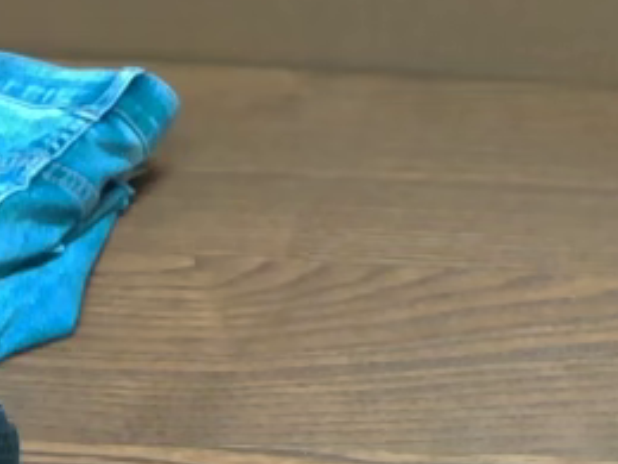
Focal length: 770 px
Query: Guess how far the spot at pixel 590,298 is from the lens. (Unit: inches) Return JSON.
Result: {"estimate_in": 15.0}
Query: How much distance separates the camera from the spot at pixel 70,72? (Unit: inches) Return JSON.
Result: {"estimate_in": 17.9}
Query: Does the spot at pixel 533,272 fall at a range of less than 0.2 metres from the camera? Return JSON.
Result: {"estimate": false}
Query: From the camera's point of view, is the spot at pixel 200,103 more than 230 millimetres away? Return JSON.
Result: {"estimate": true}
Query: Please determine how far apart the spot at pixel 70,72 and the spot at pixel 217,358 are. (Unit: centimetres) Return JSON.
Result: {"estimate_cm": 20.4}
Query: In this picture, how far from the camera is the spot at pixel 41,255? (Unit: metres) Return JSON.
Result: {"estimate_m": 0.380}
